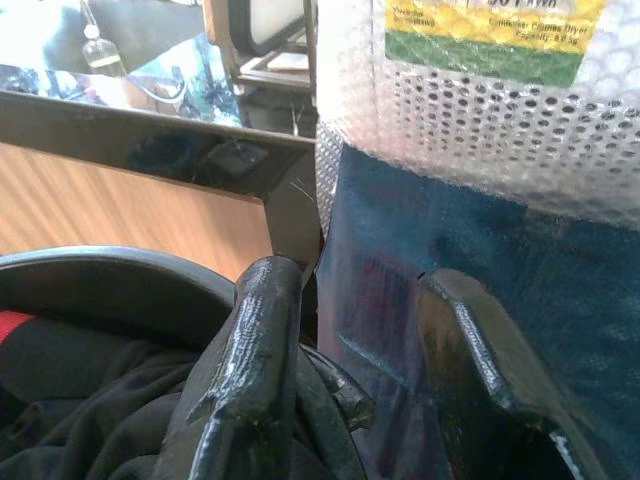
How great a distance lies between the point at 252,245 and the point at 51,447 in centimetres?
41.3

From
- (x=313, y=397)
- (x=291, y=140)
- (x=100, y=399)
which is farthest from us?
(x=291, y=140)

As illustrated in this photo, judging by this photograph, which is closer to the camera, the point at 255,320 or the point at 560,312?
the point at 255,320

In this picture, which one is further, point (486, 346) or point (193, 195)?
point (193, 195)

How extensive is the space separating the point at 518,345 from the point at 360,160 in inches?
8.66

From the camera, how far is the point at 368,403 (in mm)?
131

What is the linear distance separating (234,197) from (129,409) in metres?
0.382

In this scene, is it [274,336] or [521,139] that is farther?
[521,139]

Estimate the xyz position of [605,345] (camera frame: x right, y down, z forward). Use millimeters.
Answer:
(173, 64, 244)

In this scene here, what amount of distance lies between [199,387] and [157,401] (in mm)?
98

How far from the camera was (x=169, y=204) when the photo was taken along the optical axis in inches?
23.90

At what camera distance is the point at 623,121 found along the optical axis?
0.161 meters

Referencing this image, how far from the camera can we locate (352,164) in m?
0.287

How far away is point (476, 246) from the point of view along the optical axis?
251mm

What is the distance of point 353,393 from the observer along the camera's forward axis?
0.435 ft

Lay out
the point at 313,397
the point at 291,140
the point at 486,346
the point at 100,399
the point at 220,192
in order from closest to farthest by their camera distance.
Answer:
the point at 486,346, the point at 313,397, the point at 100,399, the point at 291,140, the point at 220,192

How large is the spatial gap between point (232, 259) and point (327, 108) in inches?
15.85

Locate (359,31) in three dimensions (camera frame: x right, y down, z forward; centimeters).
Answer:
(1.8, -9.9, 19.1)

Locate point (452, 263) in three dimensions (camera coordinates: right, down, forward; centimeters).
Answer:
(8.7, 1.6, 26.8)

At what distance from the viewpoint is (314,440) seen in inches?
4.41

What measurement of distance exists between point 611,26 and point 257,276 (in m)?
0.153

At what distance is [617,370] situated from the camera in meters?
0.249

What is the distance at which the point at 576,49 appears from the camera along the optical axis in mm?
151
